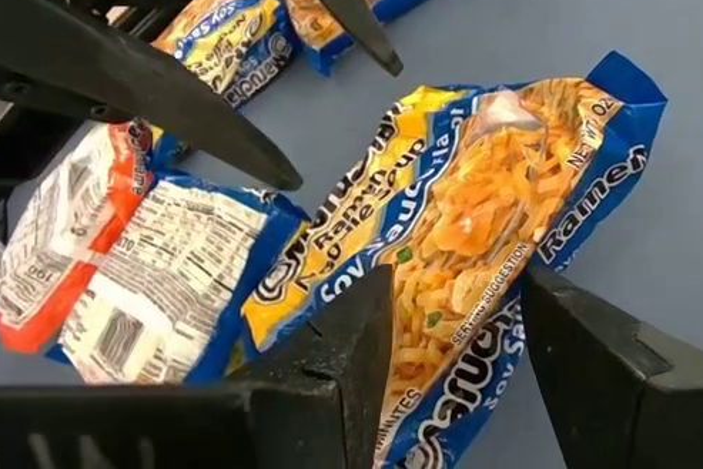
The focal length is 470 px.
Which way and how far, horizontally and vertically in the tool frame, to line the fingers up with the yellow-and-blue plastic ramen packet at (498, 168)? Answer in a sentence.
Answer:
The in-plane displacement from the gripper axis to the yellow-and-blue plastic ramen packet at (498, 168) amounts to 0.8 centimetres right and 2.5 centimetres up.
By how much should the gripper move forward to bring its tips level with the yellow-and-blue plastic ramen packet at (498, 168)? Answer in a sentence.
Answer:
The forward offset of the yellow-and-blue plastic ramen packet at (498, 168) from the gripper's fingertips along the gripper's axis is 1.4 centimetres.
